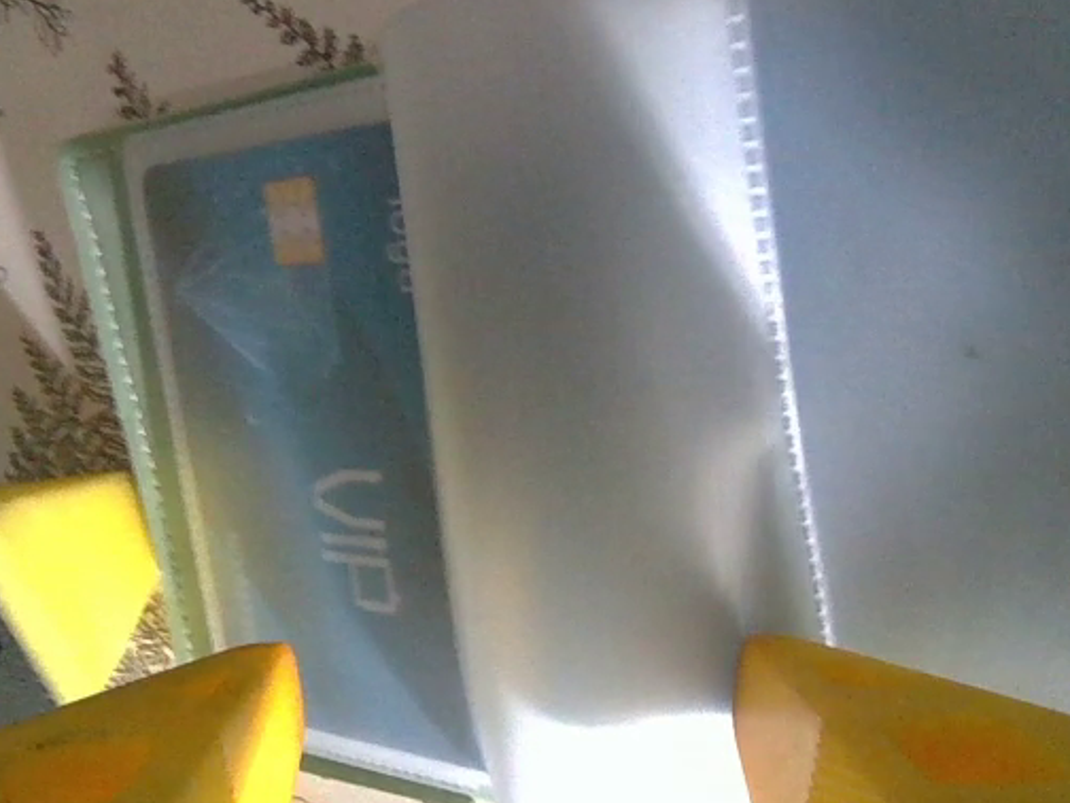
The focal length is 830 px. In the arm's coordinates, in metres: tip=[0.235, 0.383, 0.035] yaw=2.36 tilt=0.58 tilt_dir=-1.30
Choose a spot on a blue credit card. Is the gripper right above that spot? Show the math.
Blue credit card: pixel (279, 238)
Going straight down, the gripper lands at: (557, 645)
Gap right in the image ≈ -0.043 m
Gap up in the image ≈ 0.049 m
Image right, in the arm's axes = (cos(yaw), sin(yaw)) = (cos(2.36), sin(2.36)) = (-0.710, 0.704)
Image up, in the arm's axes = (-sin(yaw), cos(yaw)) = (-0.704, -0.710)
Move = gap right * image right + gap up * image up = -0.043 * (-0.710, 0.704) + 0.049 * (-0.704, -0.710) = (-0.004, -0.065) m
Target = tip + move = (0.235, 0.383) + (-0.004, -0.065) = (0.231, 0.318) m
Length of the move = sqrt((-0.004)^2 + (-0.065)^2) = 0.065 m
Lined up (within 0.02 m)? 0.065 >= 0.02, so no
